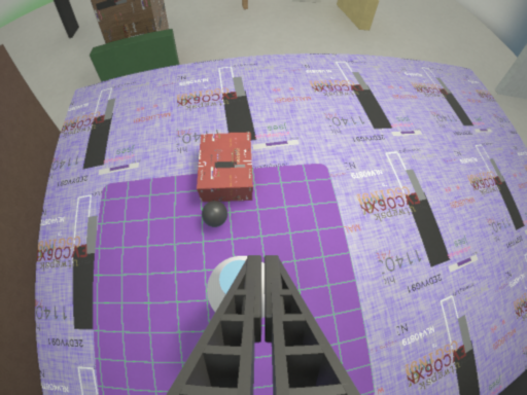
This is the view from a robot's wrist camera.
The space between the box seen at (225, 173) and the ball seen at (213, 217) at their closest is 1.0 centimeters.
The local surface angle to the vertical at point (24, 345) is 0 deg.
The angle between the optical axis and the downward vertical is 27 deg.
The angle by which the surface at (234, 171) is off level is 0 deg.
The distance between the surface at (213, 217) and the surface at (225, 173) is 7.0 centimeters.
